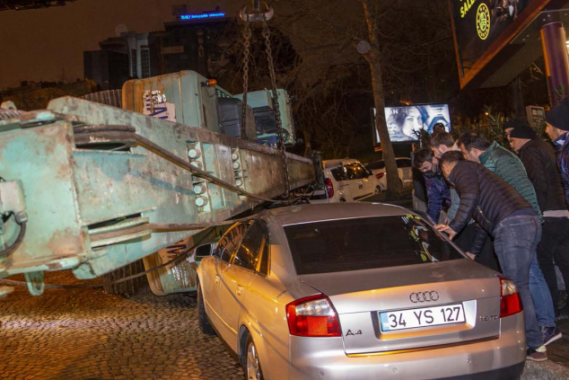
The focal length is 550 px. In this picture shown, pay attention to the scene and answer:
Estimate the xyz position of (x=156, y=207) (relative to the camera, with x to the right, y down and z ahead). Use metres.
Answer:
(-0.88, 0.12, 3.70)

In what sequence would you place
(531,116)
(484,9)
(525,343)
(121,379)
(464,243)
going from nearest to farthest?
(525,343) → (121,379) → (464,243) → (531,116) → (484,9)

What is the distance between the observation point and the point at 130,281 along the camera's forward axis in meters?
7.79

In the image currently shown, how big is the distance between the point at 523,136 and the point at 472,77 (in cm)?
784

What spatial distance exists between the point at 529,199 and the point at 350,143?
3342 centimetres

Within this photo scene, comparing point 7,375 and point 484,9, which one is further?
point 484,9

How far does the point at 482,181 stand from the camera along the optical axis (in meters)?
4.89

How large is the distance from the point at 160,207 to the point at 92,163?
0.86 m

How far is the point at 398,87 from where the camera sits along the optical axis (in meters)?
32.1

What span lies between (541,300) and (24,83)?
59.8 meters

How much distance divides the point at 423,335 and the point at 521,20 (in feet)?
25.4

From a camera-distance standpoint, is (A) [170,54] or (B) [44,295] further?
(A) [170,54]

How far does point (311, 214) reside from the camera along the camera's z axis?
4.51 m

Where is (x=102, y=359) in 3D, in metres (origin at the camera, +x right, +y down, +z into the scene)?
(-1.77, 1.65, 5.27)

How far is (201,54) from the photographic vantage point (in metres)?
18.3

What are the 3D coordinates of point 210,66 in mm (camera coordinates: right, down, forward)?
(-3108, -5193, 22469)

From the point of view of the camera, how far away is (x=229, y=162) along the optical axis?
5554 mm

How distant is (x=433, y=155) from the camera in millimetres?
6675

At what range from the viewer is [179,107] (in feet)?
24.1

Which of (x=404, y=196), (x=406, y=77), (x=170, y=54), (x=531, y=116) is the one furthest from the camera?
(x=406, y=77)

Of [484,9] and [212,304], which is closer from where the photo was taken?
[212,304]

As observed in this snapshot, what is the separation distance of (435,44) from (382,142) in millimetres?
6819

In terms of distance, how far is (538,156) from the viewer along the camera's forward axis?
19.0ft
